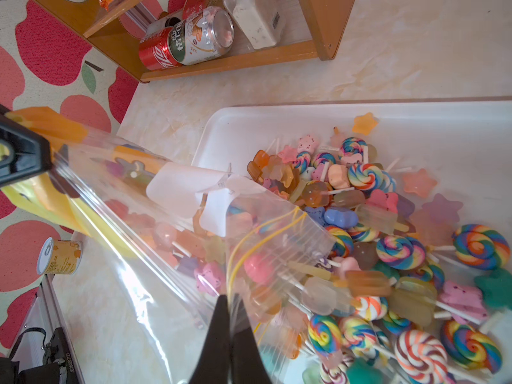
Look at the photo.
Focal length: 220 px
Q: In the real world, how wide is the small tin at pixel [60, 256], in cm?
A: 9
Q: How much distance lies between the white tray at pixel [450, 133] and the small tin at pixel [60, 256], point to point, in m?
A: 0.66
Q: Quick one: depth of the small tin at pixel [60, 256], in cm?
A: 48
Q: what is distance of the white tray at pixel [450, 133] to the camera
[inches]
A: 7
